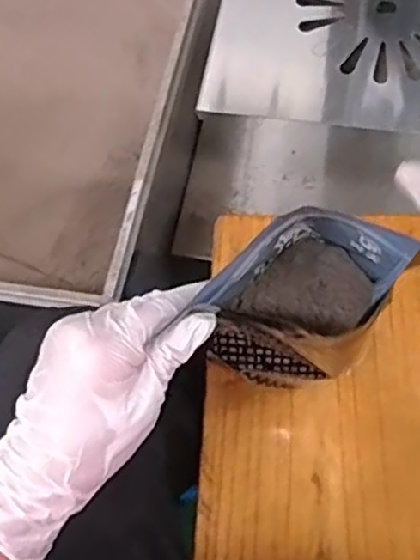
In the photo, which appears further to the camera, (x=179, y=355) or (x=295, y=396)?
(x=295, y=396)

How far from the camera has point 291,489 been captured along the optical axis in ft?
1.753

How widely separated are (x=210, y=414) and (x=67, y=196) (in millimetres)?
551

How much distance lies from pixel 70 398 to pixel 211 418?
0.240 meters

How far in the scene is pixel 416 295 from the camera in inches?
22.05

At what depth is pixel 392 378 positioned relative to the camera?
549 mm

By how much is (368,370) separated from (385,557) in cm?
13.1

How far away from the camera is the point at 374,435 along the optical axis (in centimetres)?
53.9

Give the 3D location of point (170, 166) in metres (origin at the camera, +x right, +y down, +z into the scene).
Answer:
(-0.052, -0.151, 0.900)

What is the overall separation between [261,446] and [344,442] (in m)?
0.064

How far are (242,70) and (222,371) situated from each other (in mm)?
414

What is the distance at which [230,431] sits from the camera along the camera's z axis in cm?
55.3

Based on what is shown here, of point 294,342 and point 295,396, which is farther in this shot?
point 295,396

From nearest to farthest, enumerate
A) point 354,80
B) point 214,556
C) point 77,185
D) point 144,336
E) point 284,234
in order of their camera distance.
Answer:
point 144,336
point 284,234
point 214,556
point 354,80
point 77,185

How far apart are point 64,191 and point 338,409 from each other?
0.611 meters

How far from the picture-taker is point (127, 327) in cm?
34.2

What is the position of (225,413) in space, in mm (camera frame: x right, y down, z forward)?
(14, 102, 557)

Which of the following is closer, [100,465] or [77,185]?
[100,465]

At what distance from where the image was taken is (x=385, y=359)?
55.4cm

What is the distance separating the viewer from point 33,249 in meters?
1.018

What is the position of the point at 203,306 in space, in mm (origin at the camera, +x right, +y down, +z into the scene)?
(-3, 12, 349)

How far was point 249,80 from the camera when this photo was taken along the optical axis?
817 millimetres

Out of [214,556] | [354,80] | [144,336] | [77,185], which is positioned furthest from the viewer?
[77,185]
